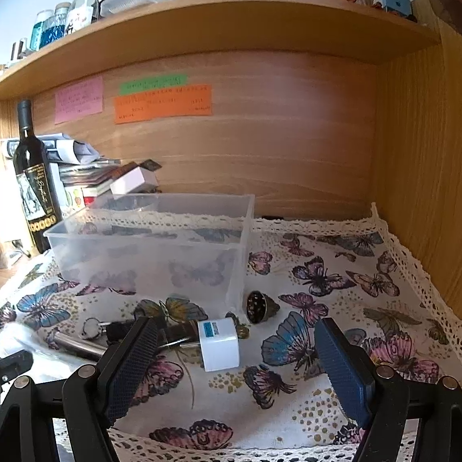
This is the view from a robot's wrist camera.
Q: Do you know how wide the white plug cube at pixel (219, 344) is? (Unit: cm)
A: My estimate is 2.9cm.
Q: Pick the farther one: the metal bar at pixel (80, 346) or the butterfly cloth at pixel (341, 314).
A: The butterfly cloth.
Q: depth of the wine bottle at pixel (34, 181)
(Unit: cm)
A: Roughly 29.8cm.
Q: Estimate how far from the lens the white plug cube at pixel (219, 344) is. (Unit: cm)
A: Somewhere near 17.6cm.
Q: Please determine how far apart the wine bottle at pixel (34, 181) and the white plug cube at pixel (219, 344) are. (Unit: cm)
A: Just about 39.6cm.
